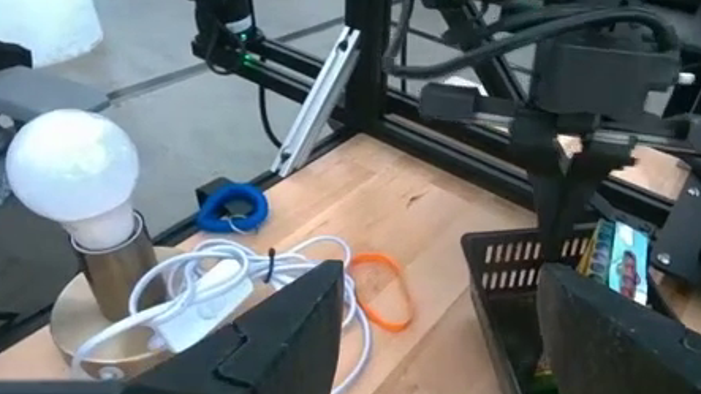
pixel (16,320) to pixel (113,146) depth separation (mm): 81
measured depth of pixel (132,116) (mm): 2183
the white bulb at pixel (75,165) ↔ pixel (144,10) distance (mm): 3200
